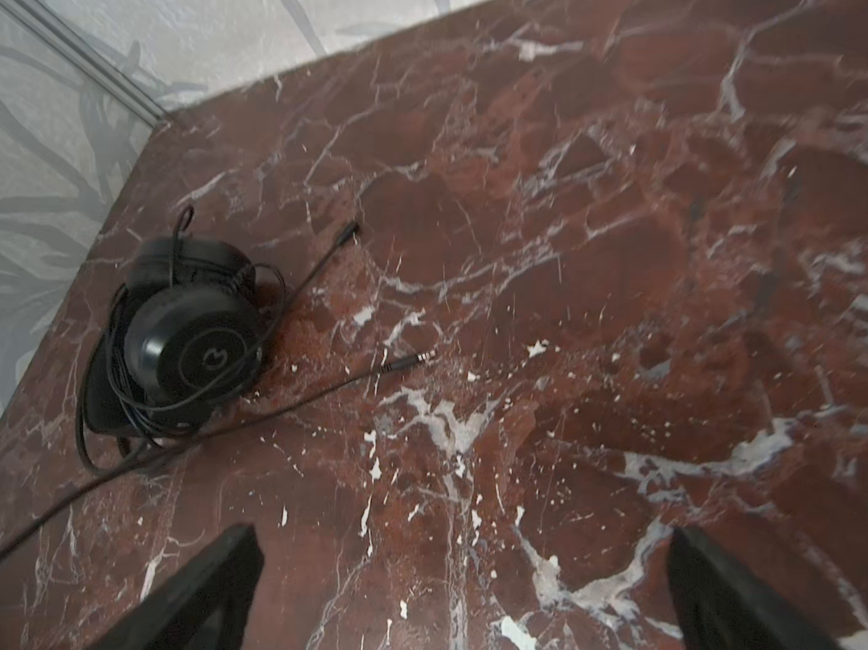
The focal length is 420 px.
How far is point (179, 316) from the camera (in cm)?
31.5
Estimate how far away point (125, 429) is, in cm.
38.1
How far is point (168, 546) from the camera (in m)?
0.351
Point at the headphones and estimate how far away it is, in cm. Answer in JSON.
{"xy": [179, 349], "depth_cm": 31.8}
